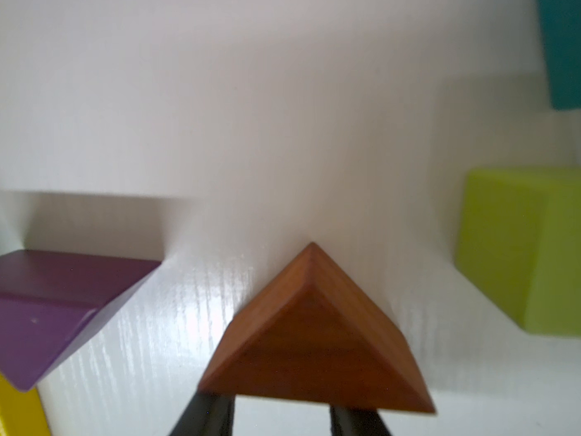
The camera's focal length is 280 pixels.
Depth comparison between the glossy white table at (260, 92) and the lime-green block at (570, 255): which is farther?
The glossy white table

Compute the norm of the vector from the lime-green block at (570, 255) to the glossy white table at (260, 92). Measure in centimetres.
About 8.4 centimeters

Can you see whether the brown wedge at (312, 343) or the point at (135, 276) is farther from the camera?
The point at (135, 276)

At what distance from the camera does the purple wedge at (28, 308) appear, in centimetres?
About 7.4 centimeters

